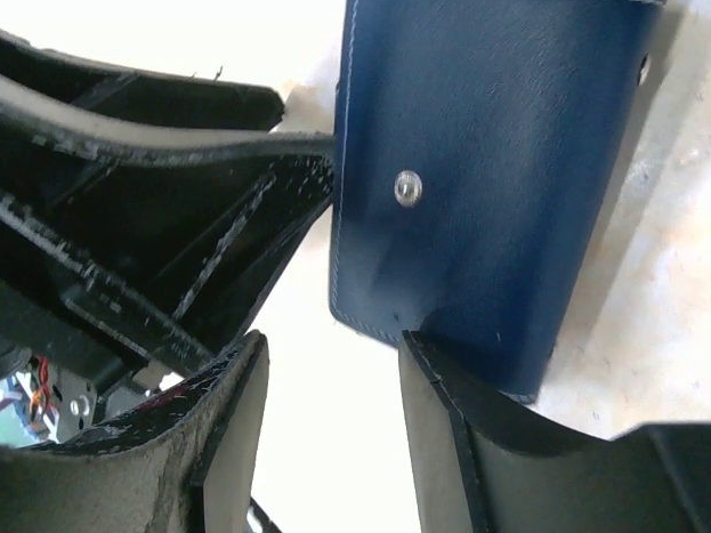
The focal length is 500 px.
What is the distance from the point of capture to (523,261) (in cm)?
11.8

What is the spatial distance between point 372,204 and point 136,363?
7.6 cm

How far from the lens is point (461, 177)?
0.400 ft

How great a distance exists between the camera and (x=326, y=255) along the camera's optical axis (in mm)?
188

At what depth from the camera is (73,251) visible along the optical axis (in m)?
0.096

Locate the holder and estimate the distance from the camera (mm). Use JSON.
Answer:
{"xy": [481, 166], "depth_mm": 118}

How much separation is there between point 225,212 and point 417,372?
6.5 centimetres

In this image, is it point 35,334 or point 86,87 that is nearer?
point 35,334

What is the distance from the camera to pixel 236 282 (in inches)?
5.71

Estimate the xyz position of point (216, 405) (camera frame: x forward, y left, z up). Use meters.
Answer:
(0.091, 0.026, -0.026)

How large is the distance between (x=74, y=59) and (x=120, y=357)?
87 mm

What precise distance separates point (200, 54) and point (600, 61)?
17.4 centimetres

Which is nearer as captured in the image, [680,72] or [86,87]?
[680,72]

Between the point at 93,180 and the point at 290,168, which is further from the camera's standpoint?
the point at 290,168

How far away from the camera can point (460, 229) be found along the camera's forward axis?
0.126m

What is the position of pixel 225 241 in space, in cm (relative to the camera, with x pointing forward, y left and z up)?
(12.9, 3.4, 0.7)

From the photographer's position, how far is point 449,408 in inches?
3.46

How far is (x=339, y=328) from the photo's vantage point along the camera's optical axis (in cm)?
18.9
